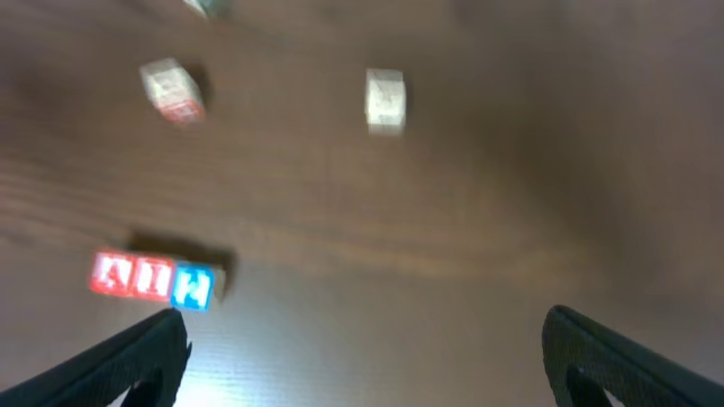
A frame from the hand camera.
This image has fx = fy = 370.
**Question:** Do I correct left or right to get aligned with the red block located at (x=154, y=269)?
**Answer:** The lateral correction needed for the red block located at (x=154, y=269) is to the left.

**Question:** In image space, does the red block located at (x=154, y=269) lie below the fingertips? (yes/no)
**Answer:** No.

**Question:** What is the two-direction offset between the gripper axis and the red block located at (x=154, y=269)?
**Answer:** Aligning the claw with the red block located at (x=154, y=269) in gripper coordinates takes 6.3 inches left and 3.7 inches down.

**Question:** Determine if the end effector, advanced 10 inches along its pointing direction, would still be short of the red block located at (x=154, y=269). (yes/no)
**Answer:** No.

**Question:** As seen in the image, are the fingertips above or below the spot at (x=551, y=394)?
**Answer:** In the image, the fingertips are above the spot at (x=551, y=394).

